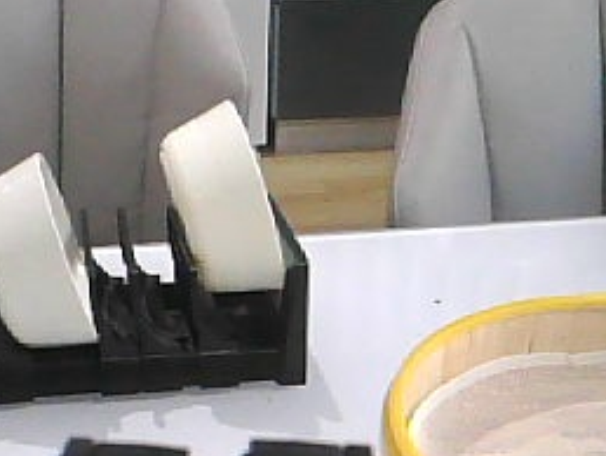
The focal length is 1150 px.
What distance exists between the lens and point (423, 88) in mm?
1059

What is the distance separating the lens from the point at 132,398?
0.661 meters

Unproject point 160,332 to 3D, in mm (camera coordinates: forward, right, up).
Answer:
(673, -84, -62)

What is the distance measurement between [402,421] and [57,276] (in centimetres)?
29.0

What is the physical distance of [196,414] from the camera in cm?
64.6

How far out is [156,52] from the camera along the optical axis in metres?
1.449

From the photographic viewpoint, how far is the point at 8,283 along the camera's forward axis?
619 mm

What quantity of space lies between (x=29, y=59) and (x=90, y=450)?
1.426 meters

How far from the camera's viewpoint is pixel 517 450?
45.4cm

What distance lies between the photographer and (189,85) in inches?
55.67

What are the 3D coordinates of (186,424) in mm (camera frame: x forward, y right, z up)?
(637, -65, -110)

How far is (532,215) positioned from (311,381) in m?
0.476

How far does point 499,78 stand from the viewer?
1089 mm

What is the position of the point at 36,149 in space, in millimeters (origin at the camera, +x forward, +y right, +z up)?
(1491, -349, 103)

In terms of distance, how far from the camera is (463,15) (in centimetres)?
110.1
